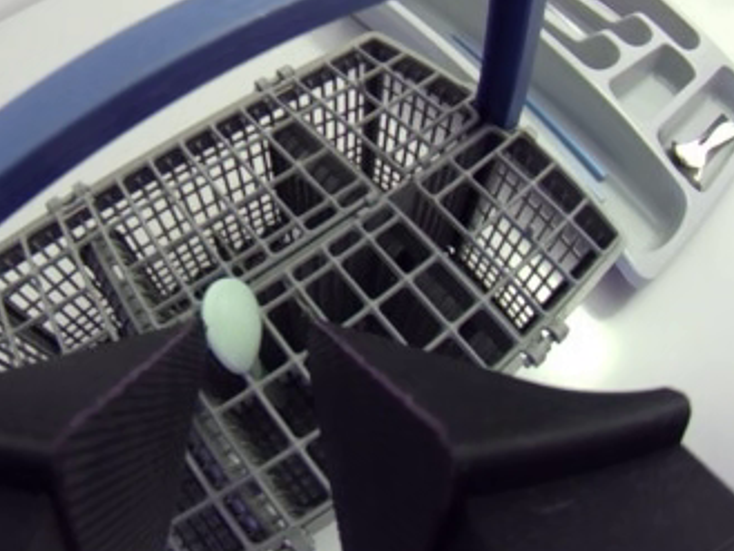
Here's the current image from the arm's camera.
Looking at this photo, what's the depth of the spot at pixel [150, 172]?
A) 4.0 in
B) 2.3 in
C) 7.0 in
C)
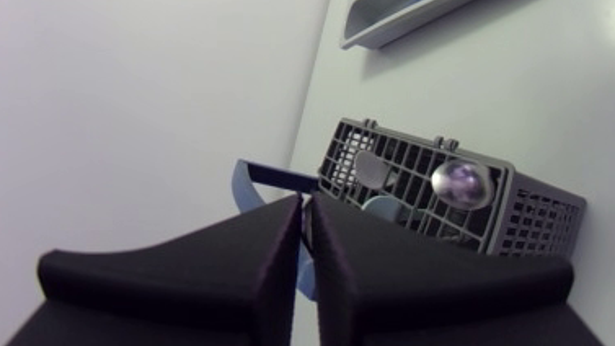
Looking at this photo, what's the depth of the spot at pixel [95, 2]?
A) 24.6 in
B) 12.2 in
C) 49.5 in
A)
